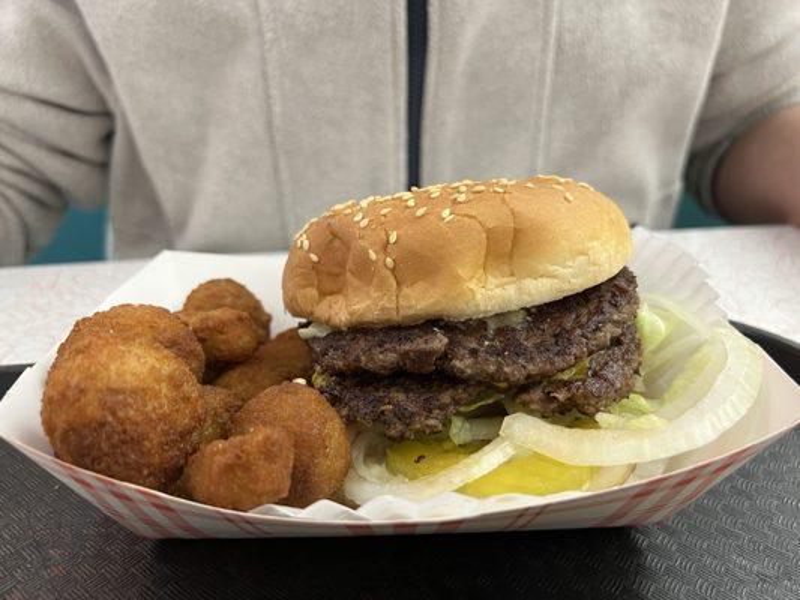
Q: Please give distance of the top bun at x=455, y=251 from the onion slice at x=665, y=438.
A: 8.0 cm
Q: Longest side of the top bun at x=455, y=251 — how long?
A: 10.3 cm
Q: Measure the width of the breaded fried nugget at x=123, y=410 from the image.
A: 4.4 cm
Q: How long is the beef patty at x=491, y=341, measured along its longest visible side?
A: 9.6 cm
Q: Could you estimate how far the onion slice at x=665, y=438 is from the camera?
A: 29.9 cm
